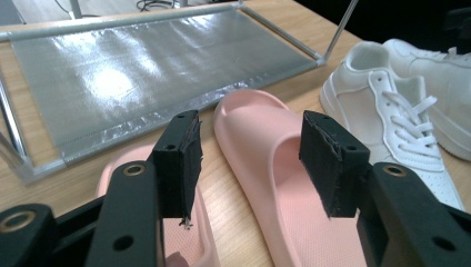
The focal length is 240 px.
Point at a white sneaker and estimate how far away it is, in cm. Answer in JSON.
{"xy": [377, 102], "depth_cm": 26.2}
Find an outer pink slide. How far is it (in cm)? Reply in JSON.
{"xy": [311, 240], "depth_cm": 19.9}
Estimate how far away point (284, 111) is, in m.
0.252
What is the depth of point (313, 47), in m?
0.513
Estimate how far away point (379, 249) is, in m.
0.067
